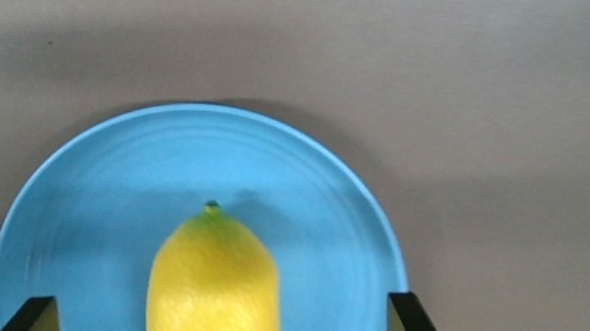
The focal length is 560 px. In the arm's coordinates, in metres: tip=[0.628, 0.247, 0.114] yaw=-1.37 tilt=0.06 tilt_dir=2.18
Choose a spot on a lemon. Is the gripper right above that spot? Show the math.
Lemon: pixel (215, 282)
Spot straight below the gripper: (249, 190)
Error right in the image ≈ -0.011 m
Error up in the image ≈ -0.023 m
Image right, in the arm's axes = (cos(yaw), sin(yaw)) = (cos(-1.37), sin(-1.37)) = (0.199, -0.980)
Image up, in the arm's axes = (-sin(yaw), cos(yaw)) = (0.980, 0.199)
Move = error right * image right + error up * image up = -0.011 * (0.199, -0.980) + (-0.023) * (0.980, 0.199) = (-0.025, 0.006) m
Goal = tip + move = (0.628, 0.247) + (-0.025, 0.006) = (0.603, 0.253) m
Length of the move = sqrt((-0.025)^2 + 0.006^2) = 0.026 m
Lined up (within 0.02 m)? 0.026 >= 0.02, so no
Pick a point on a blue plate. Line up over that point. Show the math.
Blue plate: pixel (89, 219)
Spot straight below the gripper: (249, 190)
Error right in the image ≈ -0.078 m
Error up in the image ≈ -0.014 m
Image right, in the arm's axes = (cos(yaw), sin(yaw)) = (cos(-1.37), sin(-1.37)) = (0.199, -0.980)
Image up, in the arm's axes = (-sin(yaw), cos(yaw)) = (0.980, 0.199)
Move = error right * image right + error up * image up = -0.078 * (0.199, -0.980) + (-0.014) * (0.980, 0.199) = (-0.029, 0.074) m
Goal = tip + move = (0.628, 0.247) + (-0.029, 0.074) = (0.599, 0.321) m
Length of the move = sqrt((-0.029)^2 + 0.074^2) = 0.079 m
Already lined up (within 0.02 m)? 0.079 >= 0.02, so no
